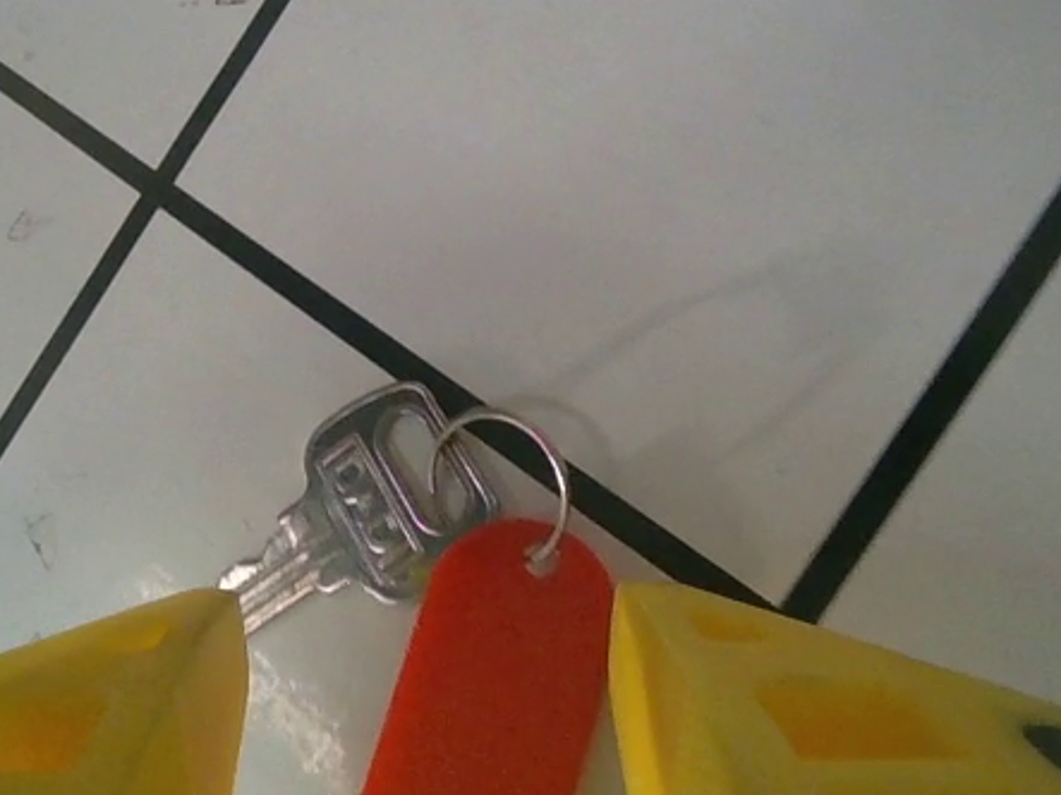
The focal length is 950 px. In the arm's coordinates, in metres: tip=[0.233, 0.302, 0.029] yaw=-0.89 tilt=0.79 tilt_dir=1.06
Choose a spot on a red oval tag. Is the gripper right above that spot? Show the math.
Red oval tag: pixel (480, 683)
Spot straight below the gripper: (477, 620)
Error right in the picture: about 0.000 m
Error up in the picture: about -0.006 m
Picture right, in the arm's axes = (cos(yaw), sin(yaw)) = (cos(-0.89), sin(-0.89)) = (0.629, -0.777)
Picture up, in the arm's axes = (-sin(yaw), cos(yaw)) = (0.777, 0.629)
Move = error right * picture right + error up * picture up = 0.000 * (0.629, -0.777) + (-0.006) * (0.777, 0.629) = (-0.005, -0.004) m
New position = tip + move = (0.233, 0.302) + (-0.005, -0.004) = (0.228, 0.298) m
Length of the move = sqrt((-0.005)^2 + (-0.004)^2) = 0.006 m
Lined up (within 0.02 m)? 0.006 < 0.02, so yes
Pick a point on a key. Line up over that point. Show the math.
Key: pixel (362, 518)
Spot straight below the gripper: (477, 620)
Error right in the picture: about -0.015 m
Error up in the picture: about 0.012 m
Picture right, in the arm's axes = (cos(yaw), sin(yaw)) = (cos(-0.89), sin(-0.89)) = (0.629, -0.777)
Picture up, in the arm's axes = (-sin(yaw), cos(yaw)) = (0.777, 0.629)
Move = error right * picture right + error up * picture up = -0.015 * (0.629, -0.777) + 0.012 * (0.777, 0.629) = (0.000, 0.019) m
New position = tip + move = (0.233, 0.302) + (0.000, 0.019) = (0.233, 0.321) m
Length of the move = sqrt(0.000^2 + 0.019^2) = 0.019 m
Lined up to begin with (within 0.02 m)? 0.019 < 0.02, so yes
